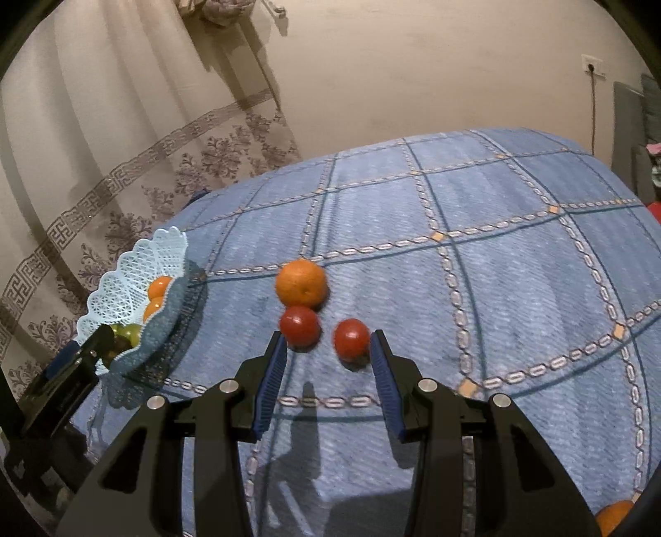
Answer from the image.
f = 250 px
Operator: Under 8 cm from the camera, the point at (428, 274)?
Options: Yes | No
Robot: No
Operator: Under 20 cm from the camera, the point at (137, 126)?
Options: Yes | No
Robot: No
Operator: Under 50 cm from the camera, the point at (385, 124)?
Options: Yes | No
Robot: No
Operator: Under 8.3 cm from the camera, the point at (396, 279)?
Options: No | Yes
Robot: No
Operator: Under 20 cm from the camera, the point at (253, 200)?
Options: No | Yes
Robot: No
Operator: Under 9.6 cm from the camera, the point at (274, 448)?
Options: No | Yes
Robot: No
